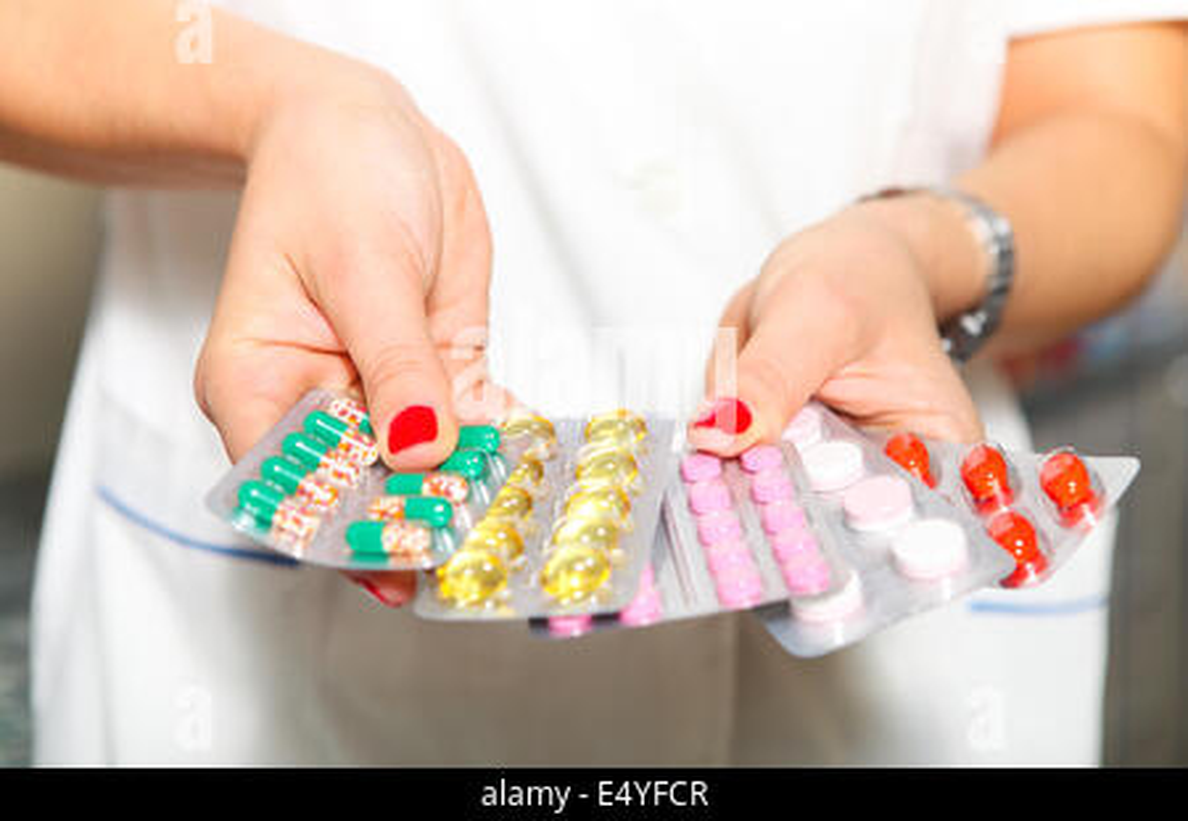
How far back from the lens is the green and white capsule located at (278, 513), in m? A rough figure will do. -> 0.43 metres
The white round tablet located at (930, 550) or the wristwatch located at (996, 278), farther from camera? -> the wristwatch
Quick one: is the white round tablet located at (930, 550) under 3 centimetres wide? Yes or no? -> yes
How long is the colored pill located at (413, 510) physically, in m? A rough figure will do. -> 0.02 metres
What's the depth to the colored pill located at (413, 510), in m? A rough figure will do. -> 0.44 metres
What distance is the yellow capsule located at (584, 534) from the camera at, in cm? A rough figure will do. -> 43 centimetres
